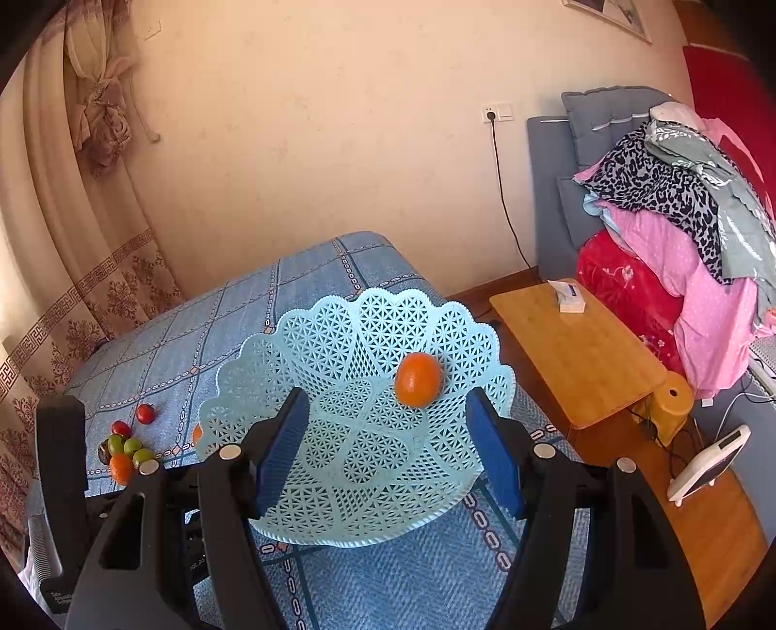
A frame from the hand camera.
The true width of the orange at (x=418, y=375) is 3.4 cm.
The actual distance between the light blue lattice basket at (x=378, y=466) and the orange at (x=418, y=375) is close to 7.1 cm.
